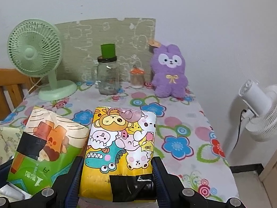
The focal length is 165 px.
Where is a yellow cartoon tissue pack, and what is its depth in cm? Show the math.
Pixel: (121, 147)
Edge pixels: (85, 152), (151, 158)
Size in pixels = sqrt((151 - 85)**2 + (158 - 152)**2) = 66 px
Physical size ~ 4.5 cm
Distance = focal length * physical size / size in pixels = 165 * 4.5 / 66 = 11.2 cm
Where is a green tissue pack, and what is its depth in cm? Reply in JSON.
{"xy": [44, 147], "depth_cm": 11.5}
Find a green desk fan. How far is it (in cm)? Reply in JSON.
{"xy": [36, 56], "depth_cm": 46.1}
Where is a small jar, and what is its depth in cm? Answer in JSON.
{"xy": [136, 76], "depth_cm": 61.4}
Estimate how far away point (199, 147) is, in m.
0.369
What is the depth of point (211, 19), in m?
0.507
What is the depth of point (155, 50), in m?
0.595
